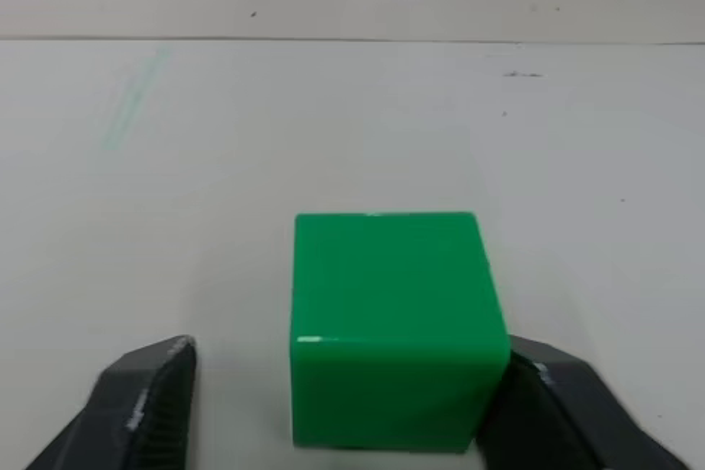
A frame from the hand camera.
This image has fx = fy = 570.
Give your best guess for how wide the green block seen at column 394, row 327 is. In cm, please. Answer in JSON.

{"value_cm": 3.0}

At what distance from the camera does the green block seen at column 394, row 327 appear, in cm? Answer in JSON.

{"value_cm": 7.9}

